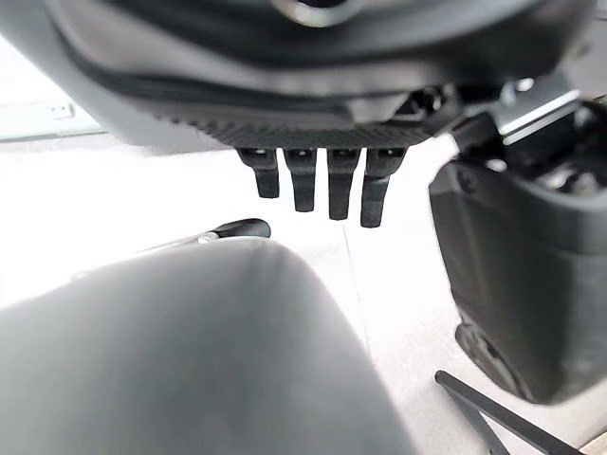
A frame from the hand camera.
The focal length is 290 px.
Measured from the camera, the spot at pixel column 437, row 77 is 5.4 cm away.
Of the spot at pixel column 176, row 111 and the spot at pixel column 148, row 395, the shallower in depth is the spot at pixel column 176, row 111.
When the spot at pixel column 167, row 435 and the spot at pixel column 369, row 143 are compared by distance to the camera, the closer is the spot at pixel column 369, row 143.
